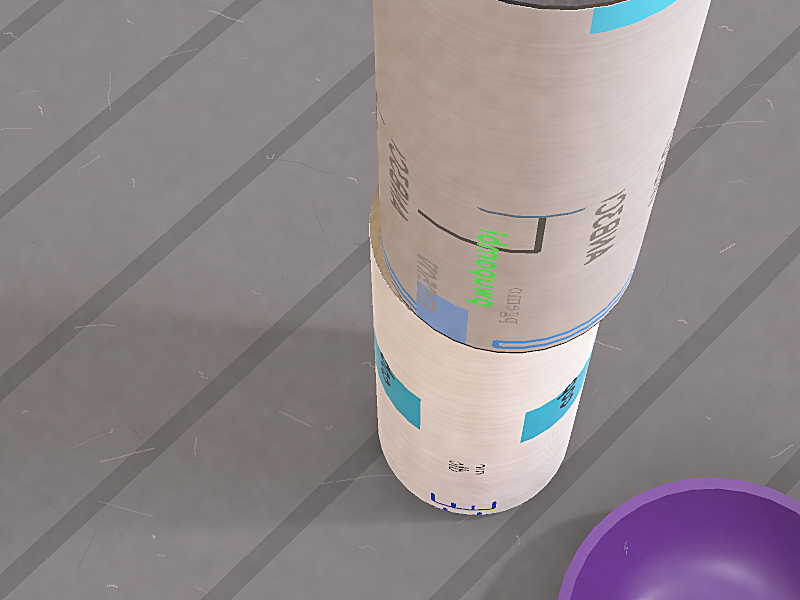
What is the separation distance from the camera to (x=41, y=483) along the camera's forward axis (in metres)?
0.488

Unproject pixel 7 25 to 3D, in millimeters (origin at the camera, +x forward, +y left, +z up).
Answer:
(547, 121, 85)

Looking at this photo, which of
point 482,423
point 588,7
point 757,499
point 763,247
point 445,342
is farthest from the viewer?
point 763,247

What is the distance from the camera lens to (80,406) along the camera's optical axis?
49.7 cm

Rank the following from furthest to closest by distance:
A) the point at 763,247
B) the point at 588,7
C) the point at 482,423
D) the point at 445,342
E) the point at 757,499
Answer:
the point at 763,247 → the point at 757,499 → the point at 482,423 → the point at 445,342 → the point at 588,7

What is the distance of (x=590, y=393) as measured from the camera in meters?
0.498

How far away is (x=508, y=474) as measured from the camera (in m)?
0.449

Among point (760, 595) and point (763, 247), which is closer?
point (760, 595)

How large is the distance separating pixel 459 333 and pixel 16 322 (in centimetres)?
19.9

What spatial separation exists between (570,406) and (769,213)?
122mm

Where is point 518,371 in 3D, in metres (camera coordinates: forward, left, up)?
(0.382, -0.026, -0.015)

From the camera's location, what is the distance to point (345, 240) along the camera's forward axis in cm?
51.7

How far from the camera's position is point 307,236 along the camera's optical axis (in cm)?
51.8

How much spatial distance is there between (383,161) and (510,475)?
0.498ft

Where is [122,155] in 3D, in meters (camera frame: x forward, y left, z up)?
(0.529, 0.083, 0.043)

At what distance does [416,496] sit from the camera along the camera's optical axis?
482mm

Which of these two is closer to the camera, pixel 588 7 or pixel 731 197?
pixel 588 7

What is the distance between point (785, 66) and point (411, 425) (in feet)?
0.617

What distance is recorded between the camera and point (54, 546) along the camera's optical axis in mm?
481

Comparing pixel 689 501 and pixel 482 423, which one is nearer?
pixel 482 423

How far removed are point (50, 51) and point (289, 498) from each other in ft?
0.532

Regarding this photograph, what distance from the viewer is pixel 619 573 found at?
466 mm

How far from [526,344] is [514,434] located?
2.95 inches
